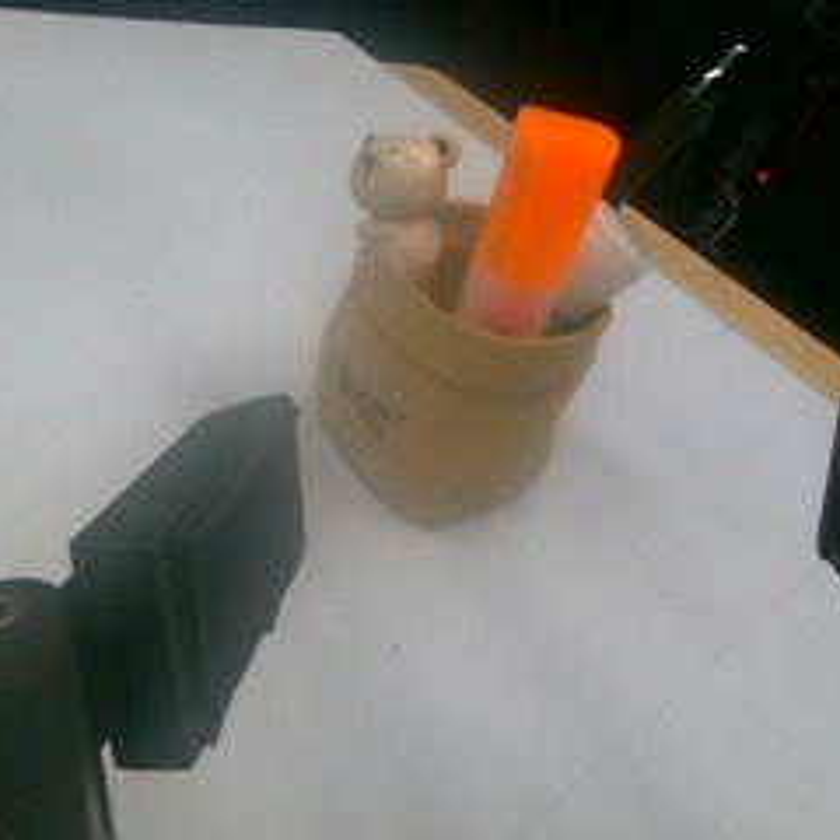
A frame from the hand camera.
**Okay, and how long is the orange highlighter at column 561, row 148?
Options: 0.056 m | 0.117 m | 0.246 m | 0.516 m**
0.056 m

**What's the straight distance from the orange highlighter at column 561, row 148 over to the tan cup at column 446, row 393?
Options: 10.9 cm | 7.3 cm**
7.3 cm

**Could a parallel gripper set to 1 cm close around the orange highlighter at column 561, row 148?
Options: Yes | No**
No

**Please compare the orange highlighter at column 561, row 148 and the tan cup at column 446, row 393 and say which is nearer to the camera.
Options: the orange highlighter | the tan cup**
the orange highlighter

